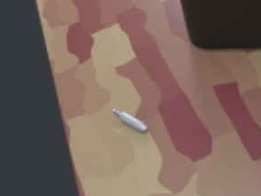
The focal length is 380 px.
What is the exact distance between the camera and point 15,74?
4.966ft

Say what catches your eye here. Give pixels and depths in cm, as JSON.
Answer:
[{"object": "plug", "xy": [132, 121], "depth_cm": 35.4}]

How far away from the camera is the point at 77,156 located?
35.9 cm

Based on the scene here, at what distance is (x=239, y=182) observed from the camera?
0.297m

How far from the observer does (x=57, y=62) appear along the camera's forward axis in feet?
1.480
